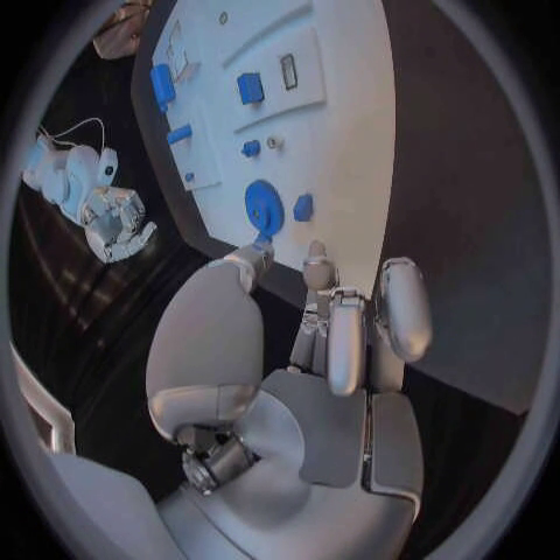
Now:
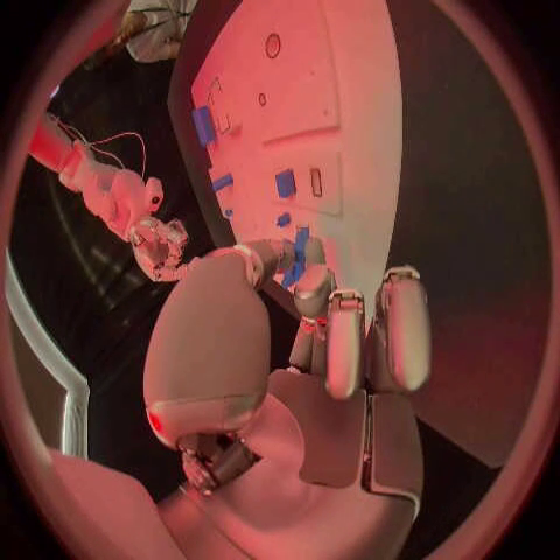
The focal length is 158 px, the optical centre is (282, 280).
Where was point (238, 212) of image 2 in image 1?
[199, 172]
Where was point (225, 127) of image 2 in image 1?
[183, 66]
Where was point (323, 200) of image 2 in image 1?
[300, 89]
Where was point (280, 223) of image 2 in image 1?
[246, 150]
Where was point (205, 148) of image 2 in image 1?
[164, 113]
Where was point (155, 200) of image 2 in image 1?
[109, 170]
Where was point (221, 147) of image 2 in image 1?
[178, 98]
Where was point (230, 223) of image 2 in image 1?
[192, 193]
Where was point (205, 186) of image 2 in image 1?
[167, 164]
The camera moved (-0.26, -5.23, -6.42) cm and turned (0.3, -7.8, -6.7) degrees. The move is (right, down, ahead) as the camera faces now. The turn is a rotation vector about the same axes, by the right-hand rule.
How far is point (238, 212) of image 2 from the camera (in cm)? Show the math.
Same point in image 1: (199, 172)
Lens distortion: too large to triangulate
Depth by eye ~ 31.5 cm
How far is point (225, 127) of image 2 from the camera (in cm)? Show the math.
Same point in image 1: (183, 66)
Lens distortion: too large to triangulate
Depth by eye ~ 18.1 cm
